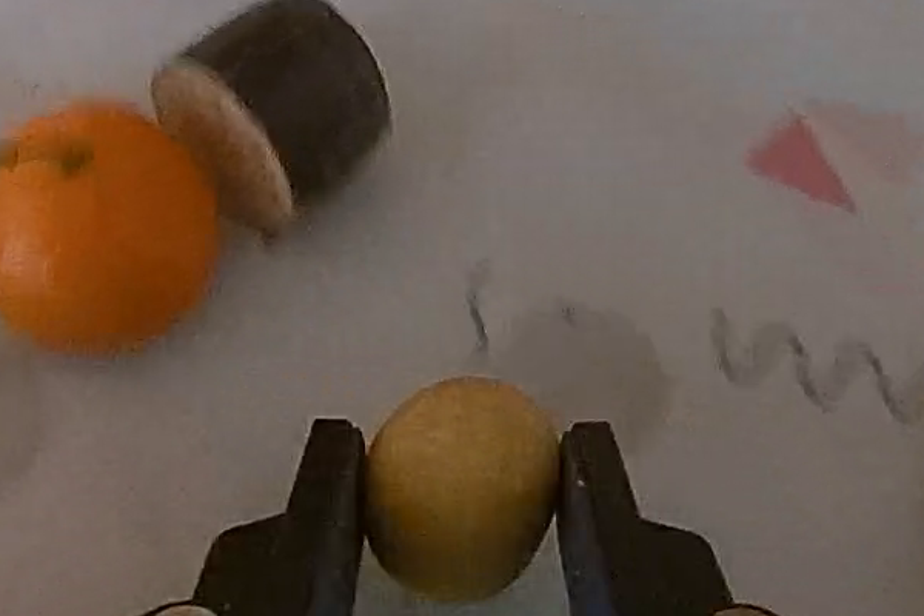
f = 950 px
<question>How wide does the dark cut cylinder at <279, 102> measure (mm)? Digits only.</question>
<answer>34</answer>
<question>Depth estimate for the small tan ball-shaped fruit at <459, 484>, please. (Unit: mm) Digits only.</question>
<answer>106</answer>
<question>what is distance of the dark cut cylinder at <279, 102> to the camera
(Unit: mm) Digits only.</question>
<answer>147</answer>
